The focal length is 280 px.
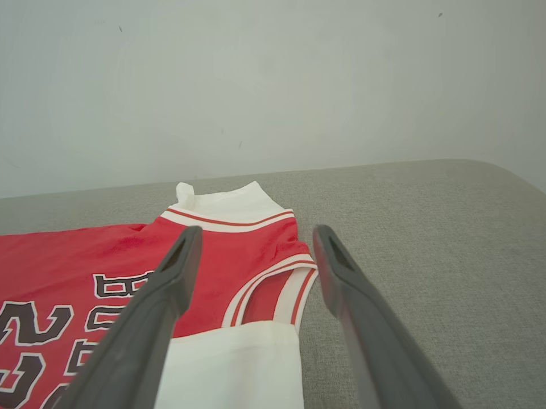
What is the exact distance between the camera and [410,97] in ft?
1.732

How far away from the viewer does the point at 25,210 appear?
41.2 centimetres

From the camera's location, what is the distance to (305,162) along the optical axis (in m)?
0.606

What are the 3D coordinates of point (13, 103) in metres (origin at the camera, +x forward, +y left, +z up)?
(0.559, 0.551, 0.217)

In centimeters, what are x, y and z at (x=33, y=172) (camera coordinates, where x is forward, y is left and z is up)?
(64.7, 58.0, 7.7)

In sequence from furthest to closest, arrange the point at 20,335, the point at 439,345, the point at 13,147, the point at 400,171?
the point at 13,147, the point at 400,171, the point at 20,335, the point at 439,345

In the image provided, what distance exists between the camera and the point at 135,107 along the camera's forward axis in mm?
556

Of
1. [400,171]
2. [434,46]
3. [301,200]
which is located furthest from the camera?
[434,46]

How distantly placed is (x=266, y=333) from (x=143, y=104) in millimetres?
533

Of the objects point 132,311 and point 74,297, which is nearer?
point 132,311

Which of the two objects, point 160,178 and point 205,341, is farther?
point 160,178

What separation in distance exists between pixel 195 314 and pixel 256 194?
186 millimetres

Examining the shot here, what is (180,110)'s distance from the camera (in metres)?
0.557

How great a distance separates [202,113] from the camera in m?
0.560

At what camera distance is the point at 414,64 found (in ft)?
1.633

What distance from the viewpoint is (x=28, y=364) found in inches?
7.67

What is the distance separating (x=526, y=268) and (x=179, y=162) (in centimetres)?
58.9

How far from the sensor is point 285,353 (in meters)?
0.176

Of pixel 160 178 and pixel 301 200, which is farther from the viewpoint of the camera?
pixel 160 178

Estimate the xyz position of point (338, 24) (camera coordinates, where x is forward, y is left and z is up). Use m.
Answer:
(0.471, -0.110, 0.306)

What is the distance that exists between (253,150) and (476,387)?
1.680ft

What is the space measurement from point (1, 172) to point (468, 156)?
1080 millimetres

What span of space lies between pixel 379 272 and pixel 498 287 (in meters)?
0.091
